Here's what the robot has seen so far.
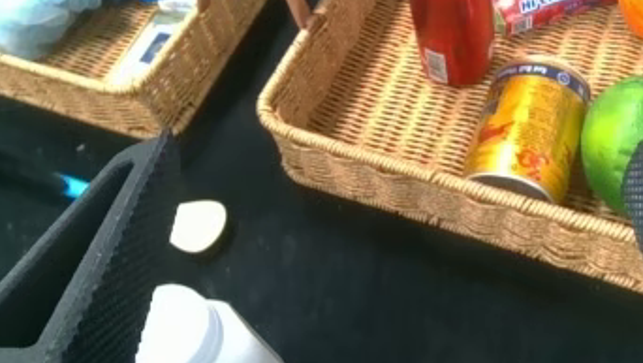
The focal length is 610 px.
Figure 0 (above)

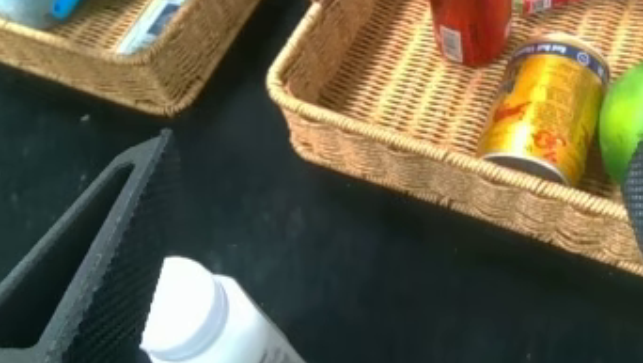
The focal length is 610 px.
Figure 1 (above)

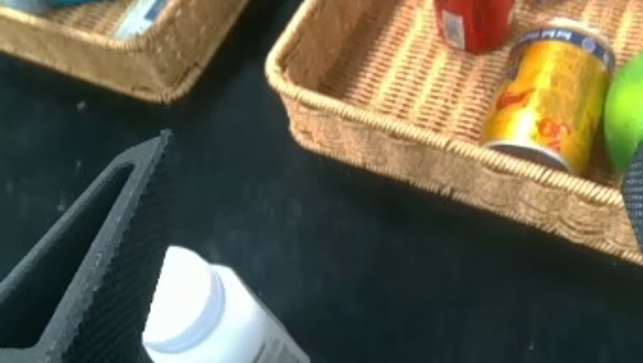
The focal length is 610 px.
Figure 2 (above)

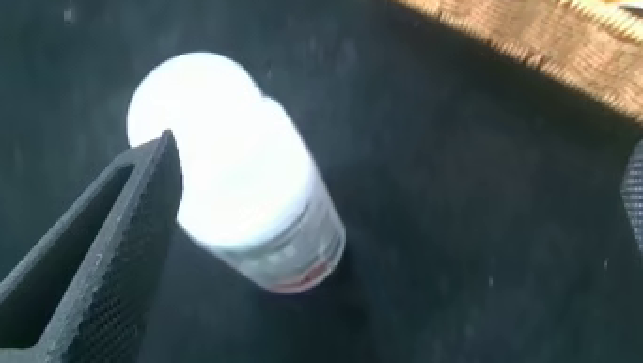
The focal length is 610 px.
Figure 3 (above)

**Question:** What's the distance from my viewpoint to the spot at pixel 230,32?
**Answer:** 14.3in

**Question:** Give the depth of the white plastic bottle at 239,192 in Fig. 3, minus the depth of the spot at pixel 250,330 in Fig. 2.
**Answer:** -3.0in

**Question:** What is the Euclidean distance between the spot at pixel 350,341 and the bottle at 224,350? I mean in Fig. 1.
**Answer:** 5.1in

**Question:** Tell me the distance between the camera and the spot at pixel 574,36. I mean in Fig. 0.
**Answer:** 18.3in

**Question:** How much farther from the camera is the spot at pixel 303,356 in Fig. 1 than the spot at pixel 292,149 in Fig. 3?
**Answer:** 6.8in

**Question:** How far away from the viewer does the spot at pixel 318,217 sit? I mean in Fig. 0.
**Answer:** 17.2in

